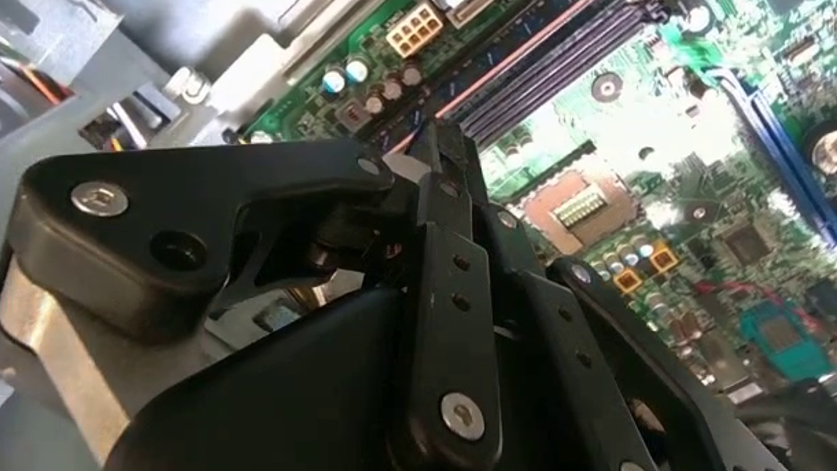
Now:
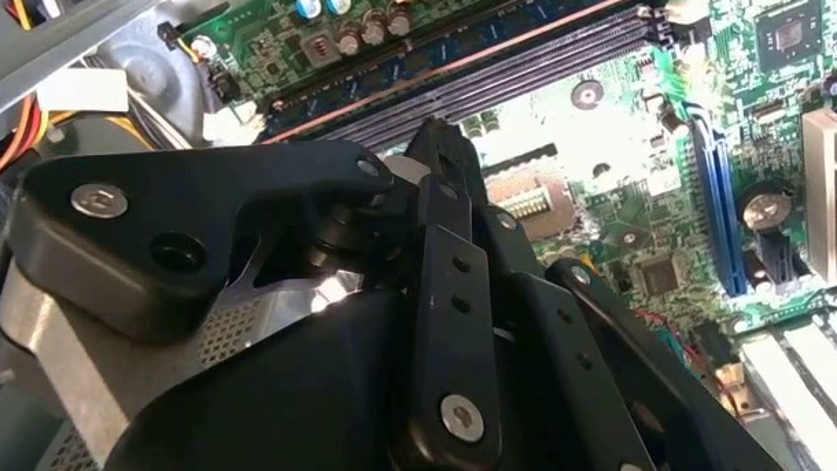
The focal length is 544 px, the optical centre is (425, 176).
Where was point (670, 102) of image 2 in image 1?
[692, 71]
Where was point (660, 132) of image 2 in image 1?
[693, 102]
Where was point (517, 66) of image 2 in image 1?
[529, 80]
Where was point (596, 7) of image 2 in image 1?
[571, 10]
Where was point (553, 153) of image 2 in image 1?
[592, 149]
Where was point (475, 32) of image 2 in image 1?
[475, 63]
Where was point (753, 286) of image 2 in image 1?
out of view
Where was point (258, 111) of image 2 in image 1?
hidden
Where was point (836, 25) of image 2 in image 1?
out of view
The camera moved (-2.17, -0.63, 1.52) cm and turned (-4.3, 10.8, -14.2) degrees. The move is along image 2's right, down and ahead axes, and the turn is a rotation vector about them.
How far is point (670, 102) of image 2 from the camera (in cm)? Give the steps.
Same point in image 1: (692, 71)
Lens distortion: small
With the camera's turn undone = (692, 71) rotated by (4.3, -10.8, 14.2) degrees = (598, 91)
Shift in x = 598 - 670 = -72 px
Pixels from centre = 598 - 425 = 173 px
Depth = (focal length * move right - pixels from centre * move ahead) / shift = (544 * (-2.17) - 173 * 1.52) / (-72) = (-1180.48 - 262.96) / (-72) = -1443.44 / (-72) = 20.0 cm
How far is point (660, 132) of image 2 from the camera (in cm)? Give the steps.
Same point in image 1: (693, 102)
Lens distortion: small
With the camera's turn undone = (693, 102) rotated by (4.3, -10.8, 14.2) degrees = (591, 119)
Shift in x = 591 - 660 = -69 px
Pixels from centre = 591 - 425 = 166 px
Depth = (focal length * move right - pixels from centre * move ahead) / shift = (544 * (-2.17) - 166 * 1.52) / (-69) = (-1180.48 - 252.32) / (-69) = -1432.8 / (-69) = 20.8 cm
